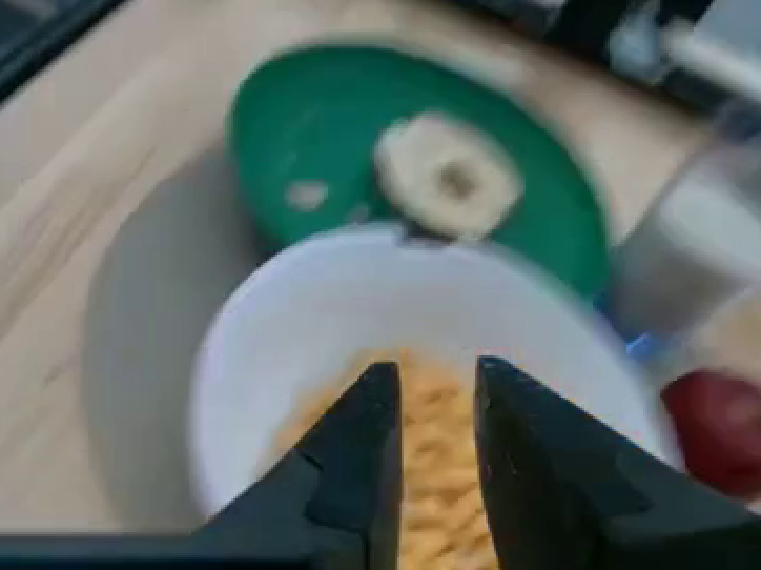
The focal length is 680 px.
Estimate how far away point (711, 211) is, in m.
0.353
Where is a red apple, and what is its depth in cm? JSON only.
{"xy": [732, 432], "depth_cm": 31.2}
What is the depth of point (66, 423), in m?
0.304
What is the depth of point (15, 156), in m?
0.396
